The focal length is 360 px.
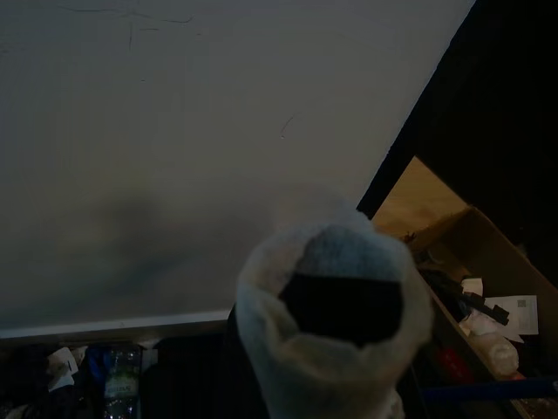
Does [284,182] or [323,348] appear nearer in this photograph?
[323,348]

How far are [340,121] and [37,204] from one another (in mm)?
304

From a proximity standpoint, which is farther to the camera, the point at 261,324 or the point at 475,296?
the point at 475,296

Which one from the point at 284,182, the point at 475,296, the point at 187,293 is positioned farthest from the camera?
the point at 475,296

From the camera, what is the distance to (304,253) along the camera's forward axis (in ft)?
0.251

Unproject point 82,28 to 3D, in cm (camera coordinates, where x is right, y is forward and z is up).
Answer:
(-13.1, 23.1, 11.7)

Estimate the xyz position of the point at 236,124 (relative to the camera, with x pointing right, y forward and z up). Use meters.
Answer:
(-0.041, 0.317, 0.074)

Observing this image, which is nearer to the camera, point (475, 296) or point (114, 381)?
point (114, 381)

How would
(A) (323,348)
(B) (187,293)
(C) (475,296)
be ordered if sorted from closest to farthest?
(A) (323,348) → (B) (187,293) → (C) (475,296)

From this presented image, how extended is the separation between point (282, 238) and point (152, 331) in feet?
2.070

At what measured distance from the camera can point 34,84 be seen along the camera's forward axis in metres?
0.252

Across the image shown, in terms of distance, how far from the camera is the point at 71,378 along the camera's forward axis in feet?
1.900

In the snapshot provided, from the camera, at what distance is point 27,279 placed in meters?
0.440

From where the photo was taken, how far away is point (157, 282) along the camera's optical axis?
51.1 cm

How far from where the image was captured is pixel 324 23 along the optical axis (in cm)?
25.9

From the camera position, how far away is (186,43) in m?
0.251

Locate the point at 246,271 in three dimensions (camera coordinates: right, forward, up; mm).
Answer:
(-8, 82, -15)

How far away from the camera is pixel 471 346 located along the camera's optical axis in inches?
25.83

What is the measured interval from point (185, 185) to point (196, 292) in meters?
0.255

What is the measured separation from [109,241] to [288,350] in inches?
15.99

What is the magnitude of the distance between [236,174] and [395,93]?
171 millimetres

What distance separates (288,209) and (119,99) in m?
0.225

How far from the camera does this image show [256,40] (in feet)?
0.853
